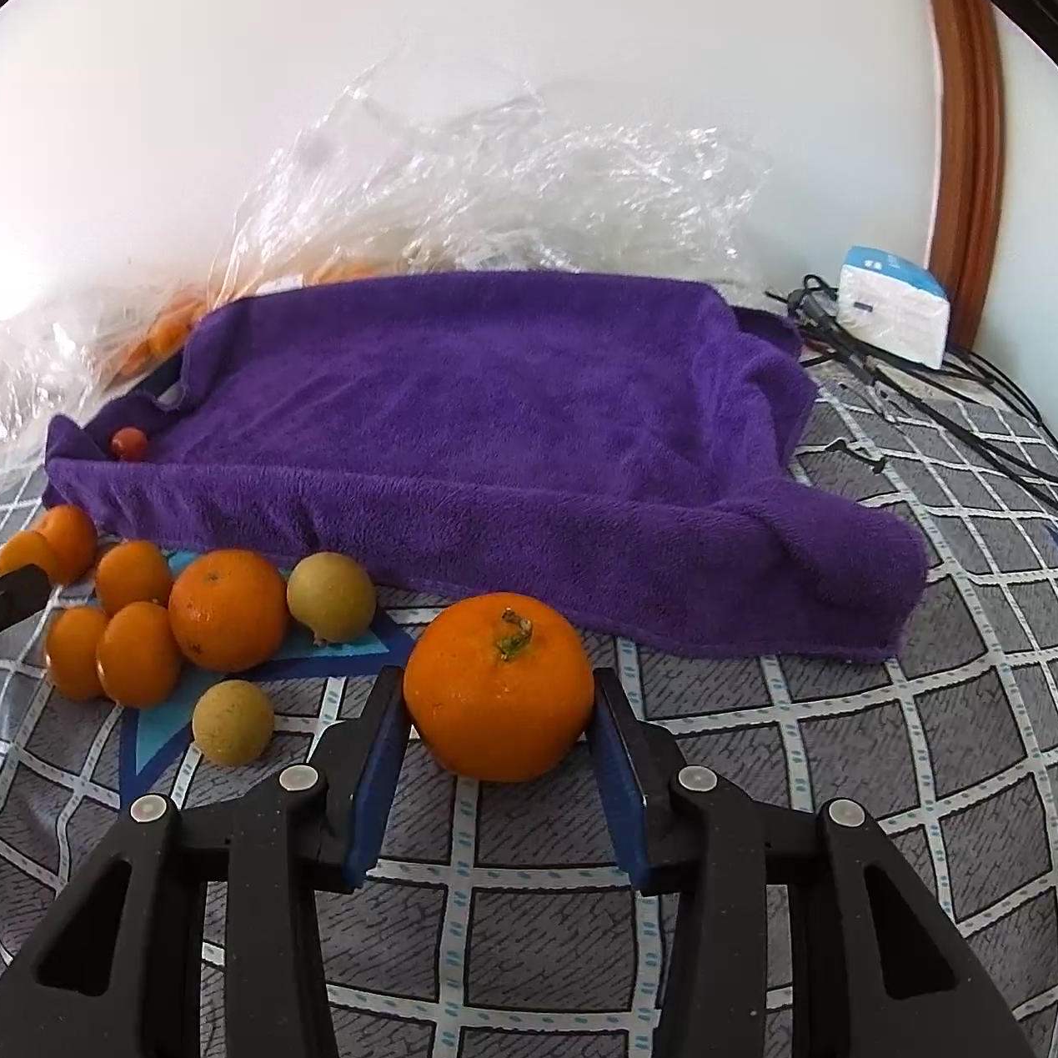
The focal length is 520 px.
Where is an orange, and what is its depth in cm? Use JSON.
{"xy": [498, 680], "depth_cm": 9.6}
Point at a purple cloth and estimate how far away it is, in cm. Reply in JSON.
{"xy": [582, 443], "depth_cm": 20.1}
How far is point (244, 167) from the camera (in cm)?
33.7
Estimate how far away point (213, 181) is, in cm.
34.3
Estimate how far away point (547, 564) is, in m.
0.141
